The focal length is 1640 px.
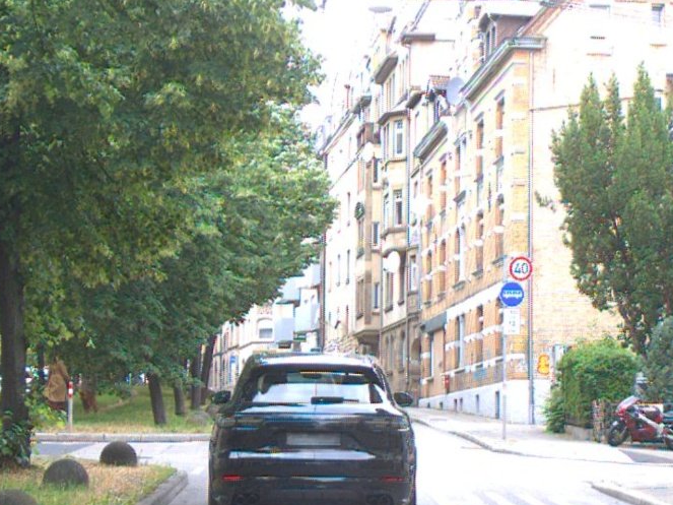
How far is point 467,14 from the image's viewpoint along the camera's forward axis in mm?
63494

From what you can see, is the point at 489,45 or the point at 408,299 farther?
the point at 408,299

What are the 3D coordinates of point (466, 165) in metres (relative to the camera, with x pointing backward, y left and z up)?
(-63.88, -5.05, 3.23)

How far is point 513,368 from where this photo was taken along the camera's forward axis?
5350cm

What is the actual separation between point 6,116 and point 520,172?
122 feet

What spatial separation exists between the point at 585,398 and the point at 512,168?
52.2 ft

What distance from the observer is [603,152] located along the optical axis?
141 ft

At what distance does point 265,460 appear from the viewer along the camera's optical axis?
46.6ft

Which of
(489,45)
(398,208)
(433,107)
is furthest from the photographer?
(398,208)

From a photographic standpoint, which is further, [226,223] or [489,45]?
[489,45]

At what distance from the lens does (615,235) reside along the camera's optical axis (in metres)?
43.8

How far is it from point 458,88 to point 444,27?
51.2ft

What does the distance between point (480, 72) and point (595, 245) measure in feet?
66.7

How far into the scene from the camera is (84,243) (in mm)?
18701

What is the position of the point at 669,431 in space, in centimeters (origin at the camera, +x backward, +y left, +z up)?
(-3712, -758, -389)

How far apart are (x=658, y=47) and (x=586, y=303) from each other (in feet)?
27.9

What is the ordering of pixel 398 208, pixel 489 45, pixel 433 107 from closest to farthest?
1. pixel 489 45
2. pixel 433 107
3. pixel 398 208

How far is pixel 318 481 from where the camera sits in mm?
14266

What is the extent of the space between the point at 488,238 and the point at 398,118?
2139 cm

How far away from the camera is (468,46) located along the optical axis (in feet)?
208

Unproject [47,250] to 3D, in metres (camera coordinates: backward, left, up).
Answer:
(-20.88, 3.68, 0.02)

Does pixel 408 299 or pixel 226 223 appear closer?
pixel 226 223

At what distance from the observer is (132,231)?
2087 centimetres
